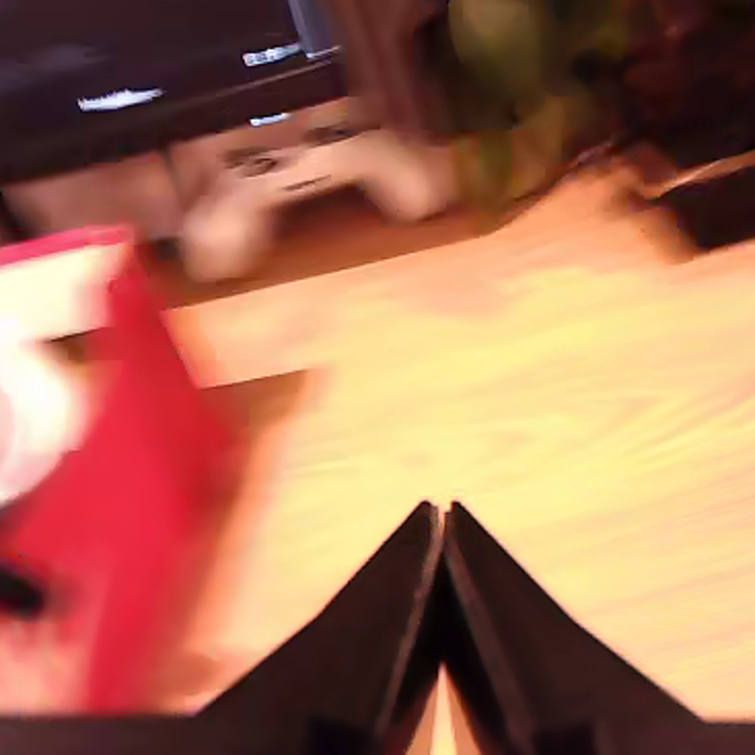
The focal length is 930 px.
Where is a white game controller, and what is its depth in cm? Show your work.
Position in the image: (229, 225)
Edges: (181, 232), (418, 157)
Size in the image = √((418 - 181)² + (232 - 157)²) = 249 px
Actual size ≈ 15.3 cm
Depth = focal length · actual size / size in the image = 930 · 15.3 / 249 = 57.1 cm
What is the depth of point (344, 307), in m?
0.504
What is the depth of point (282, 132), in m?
0.594
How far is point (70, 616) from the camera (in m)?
0.293
